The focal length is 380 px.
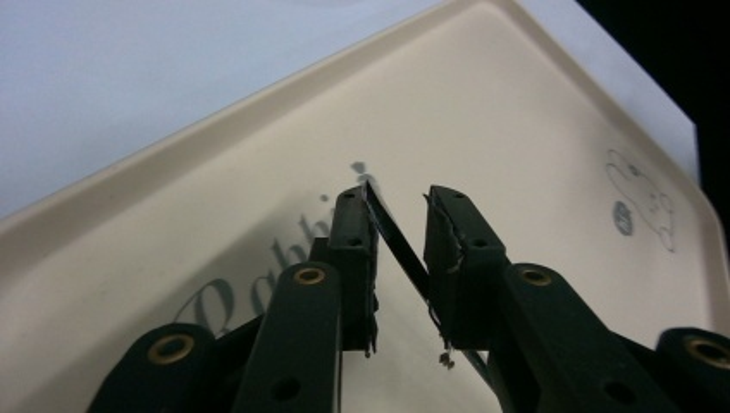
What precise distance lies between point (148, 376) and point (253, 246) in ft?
0.207

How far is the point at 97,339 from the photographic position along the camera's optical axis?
85 millimetres

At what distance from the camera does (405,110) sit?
183 millimetres

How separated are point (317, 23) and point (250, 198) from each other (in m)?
0.112

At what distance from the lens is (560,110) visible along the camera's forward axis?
274mm

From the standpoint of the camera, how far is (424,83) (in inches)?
8.00

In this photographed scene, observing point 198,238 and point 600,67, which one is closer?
point 198,238

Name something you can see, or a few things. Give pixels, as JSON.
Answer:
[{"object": "thin handle", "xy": [396, 236]}]

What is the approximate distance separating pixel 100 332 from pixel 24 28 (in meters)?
0.098

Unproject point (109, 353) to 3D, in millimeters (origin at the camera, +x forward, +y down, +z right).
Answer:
(85, 34, -59)

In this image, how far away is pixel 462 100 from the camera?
21.4 cm

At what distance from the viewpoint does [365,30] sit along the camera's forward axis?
0.674 ft

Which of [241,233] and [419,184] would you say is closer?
[241,233]

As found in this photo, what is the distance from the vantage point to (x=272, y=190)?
126mm

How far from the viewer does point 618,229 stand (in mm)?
234

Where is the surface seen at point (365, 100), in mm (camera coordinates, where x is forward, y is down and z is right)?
(172, -49, 0)

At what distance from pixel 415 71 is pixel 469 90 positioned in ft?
0.131

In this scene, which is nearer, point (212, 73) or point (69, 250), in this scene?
point (69, 250)
